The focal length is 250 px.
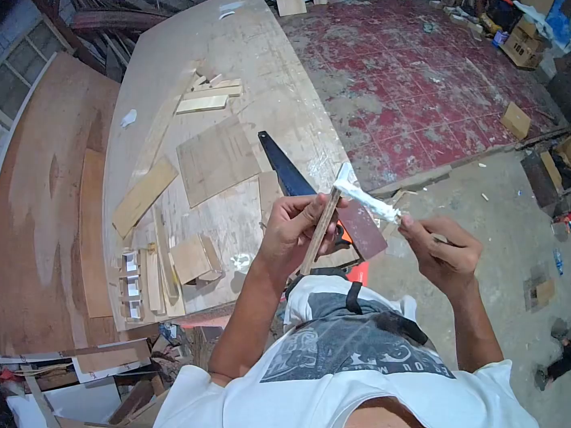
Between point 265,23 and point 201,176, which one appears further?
point 265,23

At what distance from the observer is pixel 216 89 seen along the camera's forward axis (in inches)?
41.50

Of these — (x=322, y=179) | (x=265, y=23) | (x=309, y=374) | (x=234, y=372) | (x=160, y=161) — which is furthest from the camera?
(x=265, y=23)

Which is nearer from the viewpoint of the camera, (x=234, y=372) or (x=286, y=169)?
(x=234, y=372)

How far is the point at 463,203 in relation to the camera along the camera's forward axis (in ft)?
4.51

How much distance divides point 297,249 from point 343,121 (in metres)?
1.47

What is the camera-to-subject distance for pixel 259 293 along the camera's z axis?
1.044ft

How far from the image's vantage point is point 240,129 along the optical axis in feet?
3.16

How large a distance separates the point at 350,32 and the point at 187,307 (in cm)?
245.1

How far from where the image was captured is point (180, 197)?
91.9cm

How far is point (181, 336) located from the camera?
147.5 centimetres

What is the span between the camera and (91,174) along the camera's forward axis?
1346 millimetres

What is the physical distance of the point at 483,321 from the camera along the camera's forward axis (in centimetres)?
25.7

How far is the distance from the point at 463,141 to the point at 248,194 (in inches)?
61.02

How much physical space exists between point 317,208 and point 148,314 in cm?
80.3

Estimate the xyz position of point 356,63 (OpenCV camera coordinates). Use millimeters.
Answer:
(535, -1257, 1714)

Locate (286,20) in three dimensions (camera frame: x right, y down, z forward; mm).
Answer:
(-72, -2027, 2016)

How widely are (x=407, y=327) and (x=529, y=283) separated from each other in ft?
6.01

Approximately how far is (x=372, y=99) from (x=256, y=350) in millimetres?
1752

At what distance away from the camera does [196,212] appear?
895mm

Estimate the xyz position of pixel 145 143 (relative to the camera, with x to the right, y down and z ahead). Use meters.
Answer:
(-0.678, -0.342, 1.022)

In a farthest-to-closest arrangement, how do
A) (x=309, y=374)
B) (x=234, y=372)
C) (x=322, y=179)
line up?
(x=322, y=179) > (x=234, y=372) > (x=309, y=374)

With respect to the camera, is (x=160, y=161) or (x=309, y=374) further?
(x=160, y=161)
